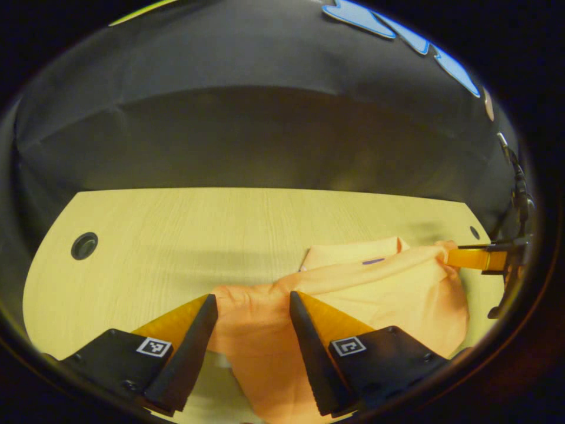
In terms of depth, which comes first from the camera: pixel (212,90) or pixel (406,245)?
pixel (212,90)

What's the 3D distance pixel (140,97) to pixel (406,245)?
about 46.9 cm

Does pixel (391,235) lie beyond 20 cm of the camera? Yes or no?
yes

For the log: distance between pixel (391,235) and pixel (324,104)?
about 24.9 cm

